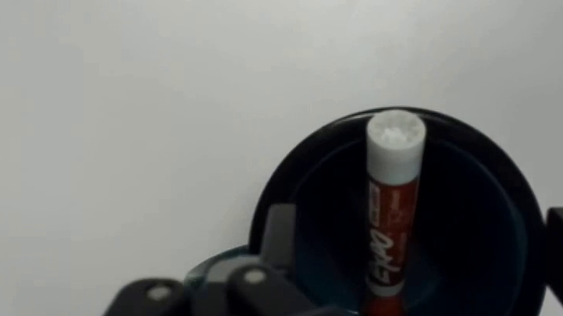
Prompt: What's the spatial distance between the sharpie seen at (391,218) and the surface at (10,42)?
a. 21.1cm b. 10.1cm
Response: a

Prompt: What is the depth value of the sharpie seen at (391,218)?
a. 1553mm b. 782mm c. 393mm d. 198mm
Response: d

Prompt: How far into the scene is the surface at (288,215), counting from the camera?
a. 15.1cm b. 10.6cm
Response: a

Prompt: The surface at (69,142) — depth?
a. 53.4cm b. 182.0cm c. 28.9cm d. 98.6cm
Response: c

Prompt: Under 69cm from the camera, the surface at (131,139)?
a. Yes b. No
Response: a

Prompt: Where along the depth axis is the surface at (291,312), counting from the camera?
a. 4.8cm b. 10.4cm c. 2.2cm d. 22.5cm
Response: b

